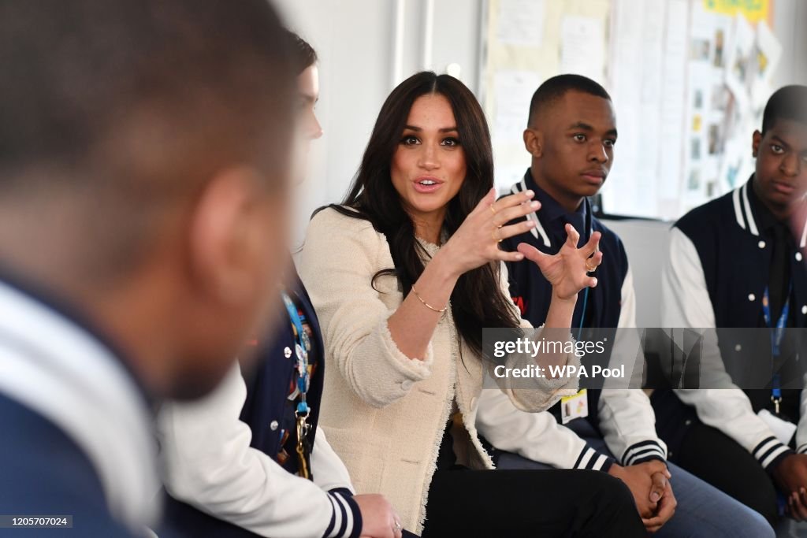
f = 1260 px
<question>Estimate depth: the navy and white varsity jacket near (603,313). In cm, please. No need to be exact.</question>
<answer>289 centimeters</answer>
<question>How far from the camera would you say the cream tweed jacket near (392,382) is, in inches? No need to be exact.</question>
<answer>86 inches</answer>
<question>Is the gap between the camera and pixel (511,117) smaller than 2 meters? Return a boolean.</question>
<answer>False</answer>
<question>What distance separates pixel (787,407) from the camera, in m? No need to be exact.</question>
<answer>2.97 meters</answer>
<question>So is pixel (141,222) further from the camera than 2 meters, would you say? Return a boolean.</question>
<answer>False</answer>
